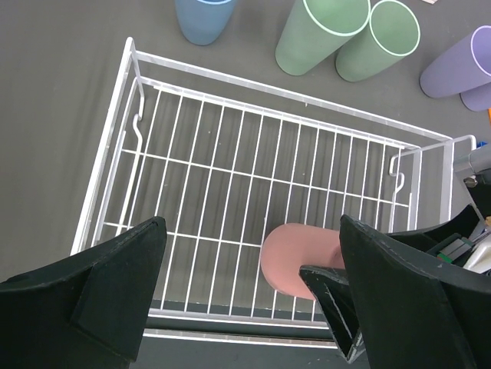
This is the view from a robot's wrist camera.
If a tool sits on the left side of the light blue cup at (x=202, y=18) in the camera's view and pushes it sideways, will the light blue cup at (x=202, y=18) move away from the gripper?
no
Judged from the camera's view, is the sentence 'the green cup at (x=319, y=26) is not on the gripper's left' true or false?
true
